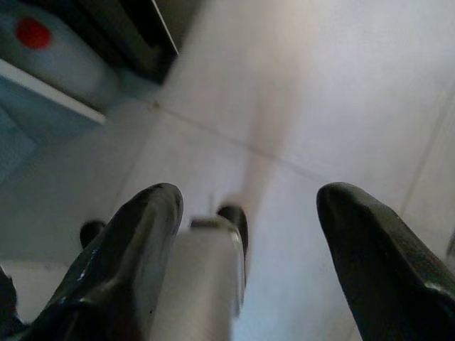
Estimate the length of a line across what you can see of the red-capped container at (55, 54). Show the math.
True span ≈ 9.7 cm
Endpoints: (42, 79), (70, 28)
Span in the image = sqrt((70 - 42)^2 + (79 - 28)^2) = 58 px
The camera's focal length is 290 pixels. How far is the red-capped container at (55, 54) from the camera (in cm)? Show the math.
Depth = focal length * true span / span in the image = 290 * 9.7 / 58 = 48.5 cm
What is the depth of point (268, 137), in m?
0.632
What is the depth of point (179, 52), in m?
0.662
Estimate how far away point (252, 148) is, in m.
0.633
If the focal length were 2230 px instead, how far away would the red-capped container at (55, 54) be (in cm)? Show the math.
Depth = focal length * true span / span in the image = 2230 * 9.7 / 58 = 372.9 cm
